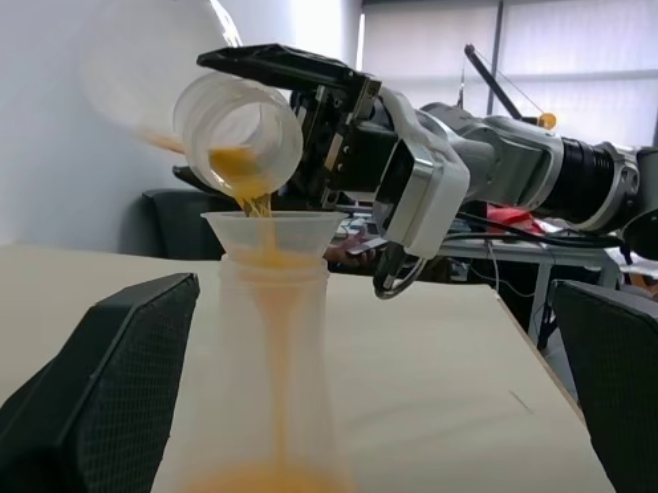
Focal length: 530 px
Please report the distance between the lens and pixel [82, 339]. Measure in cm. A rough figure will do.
Roughly 7 centimeters
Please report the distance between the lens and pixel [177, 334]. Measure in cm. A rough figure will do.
Roughly 9 centimeters
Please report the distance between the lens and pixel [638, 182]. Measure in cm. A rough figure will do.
Roughly 35 centimeters
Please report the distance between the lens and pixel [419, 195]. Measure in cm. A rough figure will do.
Roughly 22 centimeters
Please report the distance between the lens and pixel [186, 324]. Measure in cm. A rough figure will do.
Roughly 9 centimeters
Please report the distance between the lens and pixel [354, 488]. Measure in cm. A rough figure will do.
Roughly 27 centimeters
